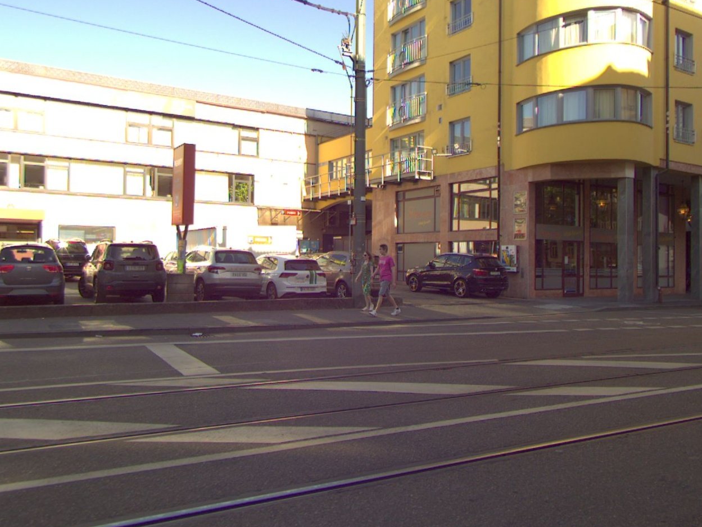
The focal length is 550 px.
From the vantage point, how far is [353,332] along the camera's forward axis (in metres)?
12.0

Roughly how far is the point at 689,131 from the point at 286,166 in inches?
870

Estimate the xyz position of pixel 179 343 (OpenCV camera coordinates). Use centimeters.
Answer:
(-309, 138, 969)

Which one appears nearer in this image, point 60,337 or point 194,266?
point 60,337

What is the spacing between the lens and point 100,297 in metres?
13.7

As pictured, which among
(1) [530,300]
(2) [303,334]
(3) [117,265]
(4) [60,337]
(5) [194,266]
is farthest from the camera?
(1) [530,300]

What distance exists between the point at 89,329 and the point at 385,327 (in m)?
6.42

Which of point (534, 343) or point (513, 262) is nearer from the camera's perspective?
point (534, 343)

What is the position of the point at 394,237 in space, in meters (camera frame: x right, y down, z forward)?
(2.23, -1.30, 29.30)

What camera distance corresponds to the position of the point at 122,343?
938 centimetres

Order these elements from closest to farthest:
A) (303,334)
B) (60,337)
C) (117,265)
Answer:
(60,337)
(303,334)
(117,265)

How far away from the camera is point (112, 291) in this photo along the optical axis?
44.6 feet

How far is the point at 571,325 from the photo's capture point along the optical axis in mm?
13916

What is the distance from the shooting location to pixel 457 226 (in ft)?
88.4

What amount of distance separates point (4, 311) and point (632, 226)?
2576cm

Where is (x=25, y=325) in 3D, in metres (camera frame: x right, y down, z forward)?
(-6.67, 1.23, 10.75)

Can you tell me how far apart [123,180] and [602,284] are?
2523 cm

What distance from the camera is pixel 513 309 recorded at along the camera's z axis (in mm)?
18137

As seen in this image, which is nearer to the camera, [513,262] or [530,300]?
[530,300]

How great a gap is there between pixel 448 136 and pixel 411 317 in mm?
13607

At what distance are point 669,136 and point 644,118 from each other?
5.22ft

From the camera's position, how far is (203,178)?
3388 centimetres

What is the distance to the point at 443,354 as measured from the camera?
30.2 ft
